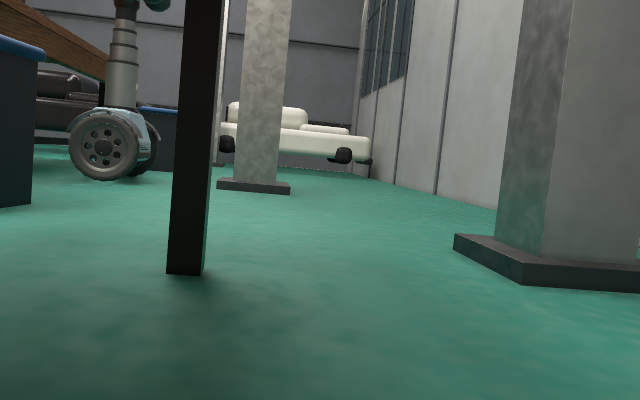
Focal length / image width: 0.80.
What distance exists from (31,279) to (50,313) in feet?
0.570

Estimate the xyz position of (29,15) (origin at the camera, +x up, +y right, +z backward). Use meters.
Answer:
(0.842, -1.326, -2.356)

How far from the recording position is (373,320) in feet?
2.479

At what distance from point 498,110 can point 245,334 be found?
3018 mm

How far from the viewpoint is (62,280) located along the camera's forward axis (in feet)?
2.640

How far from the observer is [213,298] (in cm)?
78.7

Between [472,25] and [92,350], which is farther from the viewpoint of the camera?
[472,25]

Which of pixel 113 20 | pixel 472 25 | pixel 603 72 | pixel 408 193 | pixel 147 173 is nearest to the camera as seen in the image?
pixel 603 72

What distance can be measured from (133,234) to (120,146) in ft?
4.819

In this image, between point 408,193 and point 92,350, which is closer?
point 92,350

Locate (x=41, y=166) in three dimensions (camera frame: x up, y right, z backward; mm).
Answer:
(208, -1732, -3209)

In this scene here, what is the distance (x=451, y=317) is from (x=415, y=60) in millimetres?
4838

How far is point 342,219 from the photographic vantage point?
1967mm

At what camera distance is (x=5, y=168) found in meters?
1.445

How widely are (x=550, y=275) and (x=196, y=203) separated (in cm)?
75.0

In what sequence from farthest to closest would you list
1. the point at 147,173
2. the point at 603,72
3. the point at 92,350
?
1. the point at 147,173
2. the point at 603,72
3. the point at 92,350

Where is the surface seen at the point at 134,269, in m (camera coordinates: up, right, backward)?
(-0.123, -0.329, -0.915)

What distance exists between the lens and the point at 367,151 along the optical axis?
635.1 centimetres

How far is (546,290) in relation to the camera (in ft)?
3.515

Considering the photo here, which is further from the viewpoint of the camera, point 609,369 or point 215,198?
point 215,198

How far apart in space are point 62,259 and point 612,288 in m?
1.119

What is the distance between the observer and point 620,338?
786 mm

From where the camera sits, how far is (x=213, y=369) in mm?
537
